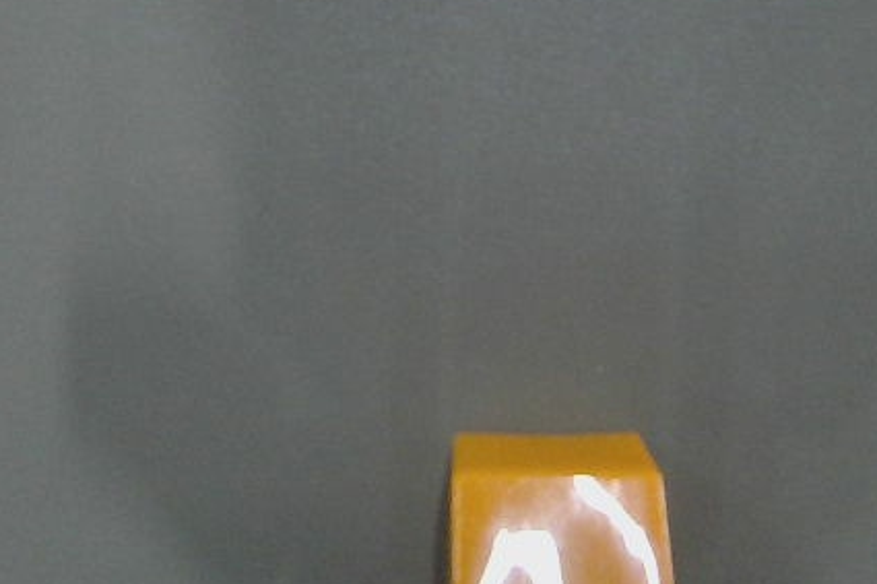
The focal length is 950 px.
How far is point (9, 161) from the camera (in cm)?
15.6
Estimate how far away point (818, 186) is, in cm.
15.8
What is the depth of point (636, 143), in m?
0.158
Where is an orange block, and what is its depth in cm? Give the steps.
Pixel: (560, 549)
Opposite edges: (450, 547), (669, 547)
Size in pixels = 669 - 450 = 219 px
Actual size ≈ 3.1 cm
Distance = focal length × actual size / size in pixels = 950 × 3.1 / 219 = 13.4 cm
